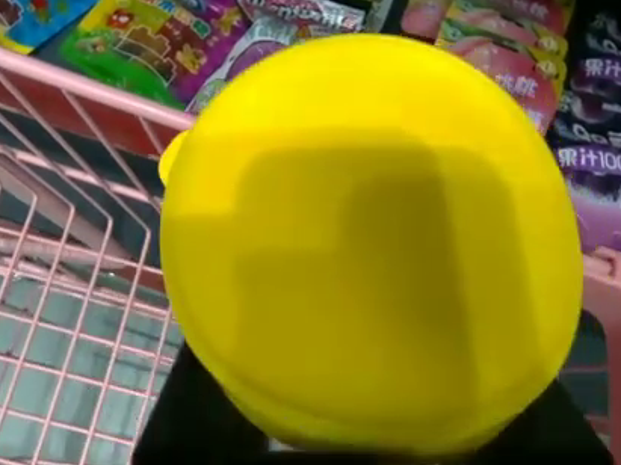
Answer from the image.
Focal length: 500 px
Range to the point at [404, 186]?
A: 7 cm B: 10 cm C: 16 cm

A

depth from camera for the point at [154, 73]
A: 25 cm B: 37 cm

B

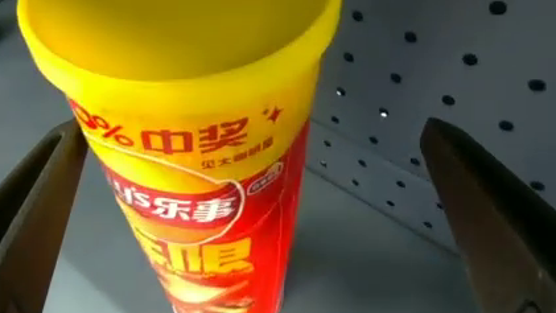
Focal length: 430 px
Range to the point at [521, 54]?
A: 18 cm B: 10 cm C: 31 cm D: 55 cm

A

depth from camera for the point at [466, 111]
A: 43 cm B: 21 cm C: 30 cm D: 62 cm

B

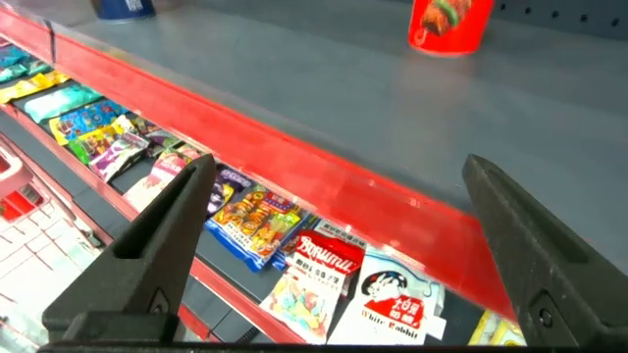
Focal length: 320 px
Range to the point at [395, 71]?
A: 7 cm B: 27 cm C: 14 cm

B

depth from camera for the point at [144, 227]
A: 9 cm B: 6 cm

A

